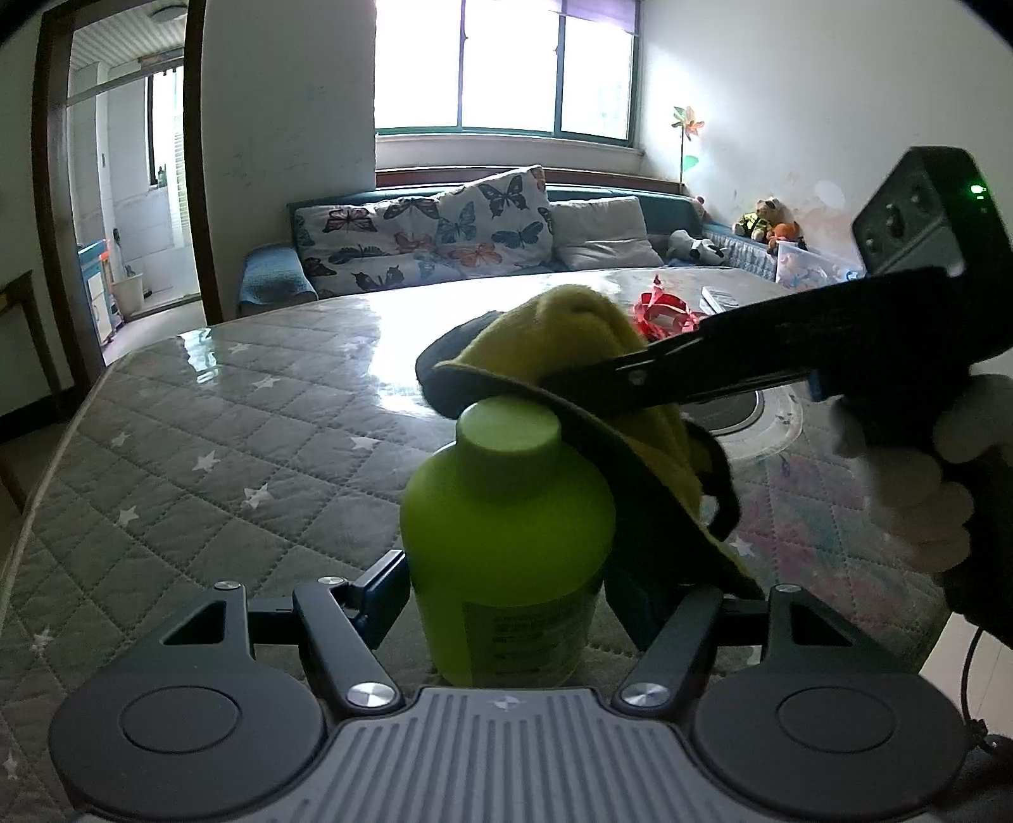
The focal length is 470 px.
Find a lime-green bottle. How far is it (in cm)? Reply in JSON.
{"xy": [506, 544], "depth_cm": 11.4}
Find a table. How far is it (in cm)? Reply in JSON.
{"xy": [221, 443], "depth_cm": 31.8}
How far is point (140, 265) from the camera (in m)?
2.884
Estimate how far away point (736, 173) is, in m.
2.223
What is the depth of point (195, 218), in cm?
148.8
